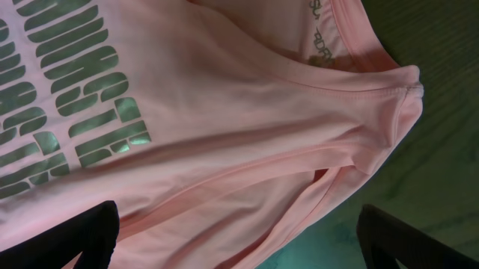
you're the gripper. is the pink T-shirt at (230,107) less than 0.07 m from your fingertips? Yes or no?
No.

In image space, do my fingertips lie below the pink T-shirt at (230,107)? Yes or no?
Yes.

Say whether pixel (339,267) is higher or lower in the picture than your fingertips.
Lower.

